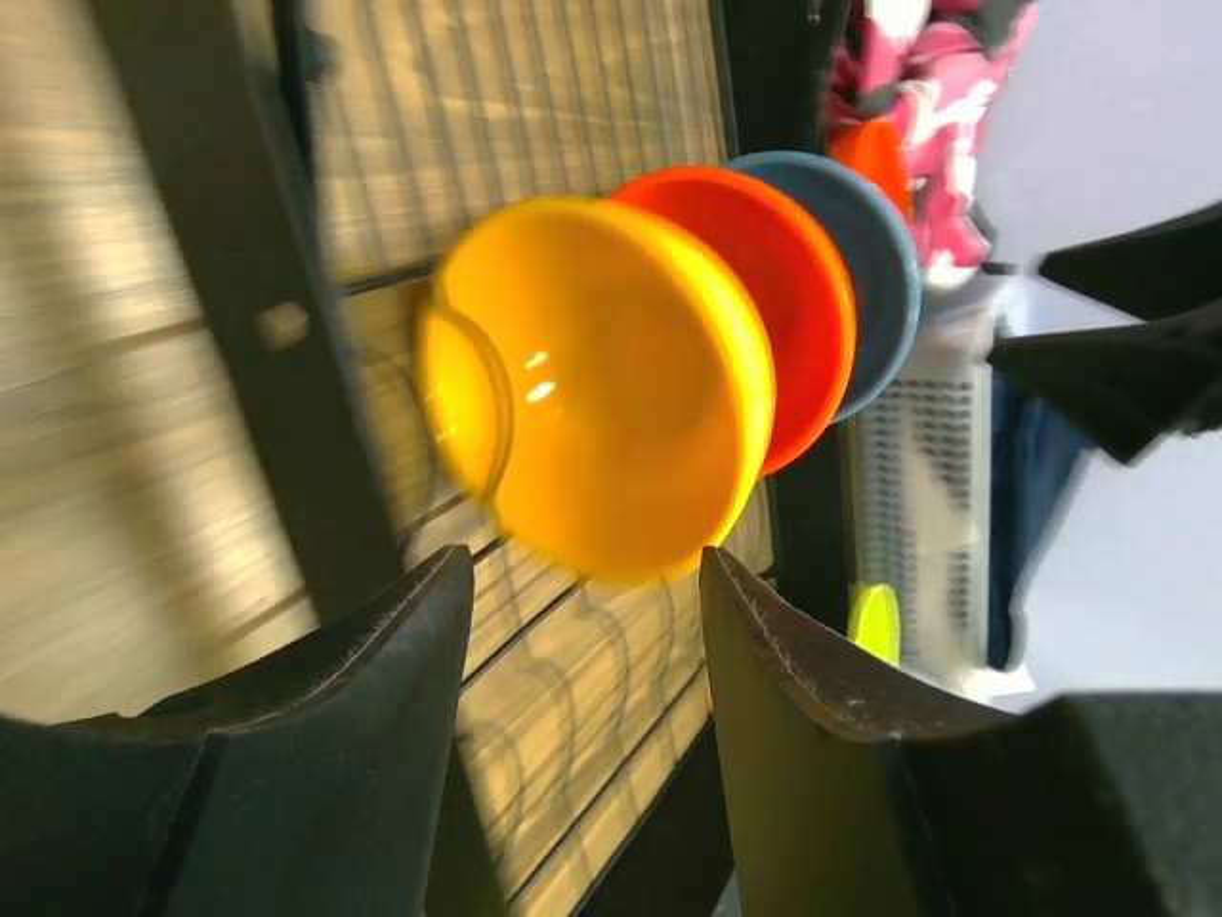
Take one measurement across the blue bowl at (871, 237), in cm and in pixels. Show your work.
Physical size ≈ 9.6 cm
Edges: (799, 151), (893, 376)
Size in the image = √((893 - 799)² + (376 - 151)²) = 244 px
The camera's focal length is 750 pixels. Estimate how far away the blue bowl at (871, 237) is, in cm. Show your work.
Distance from the camera = focal length · physical size / size in the image = 750 · 9.6 / 244 = 29.5 cm
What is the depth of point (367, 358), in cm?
22.9
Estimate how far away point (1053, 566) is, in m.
0.78
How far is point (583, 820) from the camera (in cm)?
31.1
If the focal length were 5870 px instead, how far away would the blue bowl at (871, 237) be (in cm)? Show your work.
Distance from the camera = focal length · physical size / size in the image = 5870 · 9.6 / 244 = 231.0 cm
